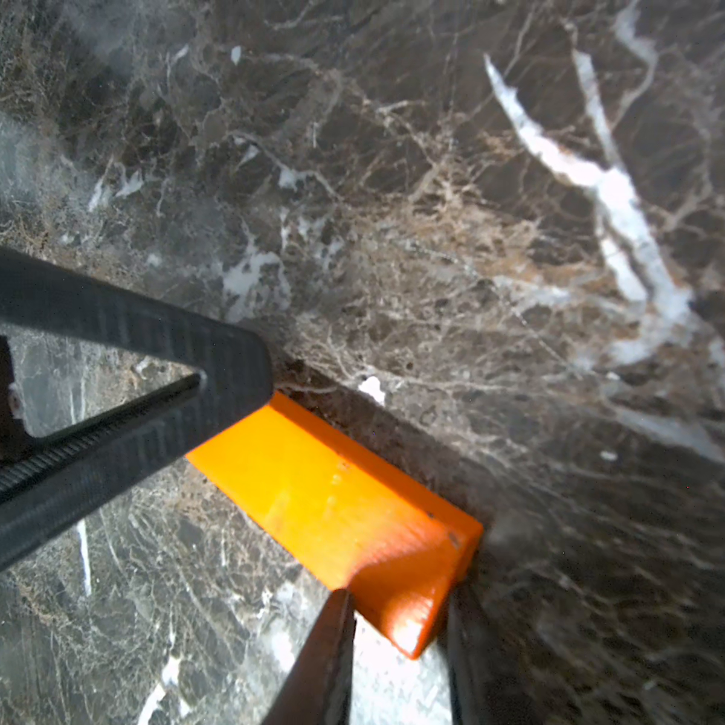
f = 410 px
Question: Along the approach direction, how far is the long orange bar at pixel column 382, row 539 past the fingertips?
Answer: 0.5 centimetres

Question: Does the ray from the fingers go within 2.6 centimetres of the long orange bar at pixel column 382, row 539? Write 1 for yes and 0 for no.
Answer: 1

